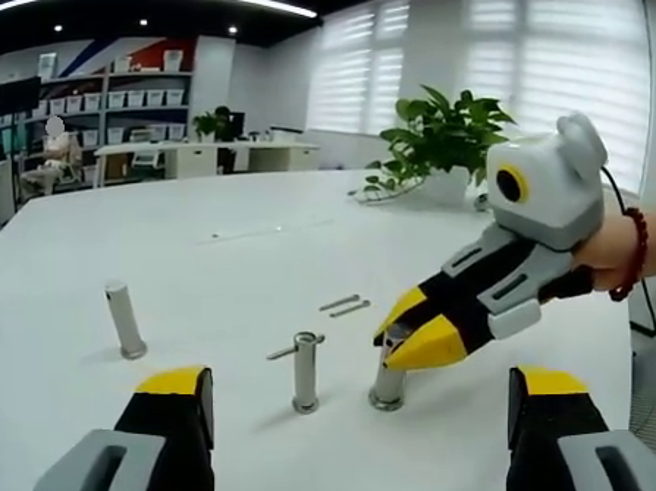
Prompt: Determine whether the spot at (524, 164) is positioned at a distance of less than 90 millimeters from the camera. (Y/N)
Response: N

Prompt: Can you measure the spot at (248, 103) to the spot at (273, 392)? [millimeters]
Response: 5780 millimeters

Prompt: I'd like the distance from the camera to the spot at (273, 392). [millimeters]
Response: 209 millimeters

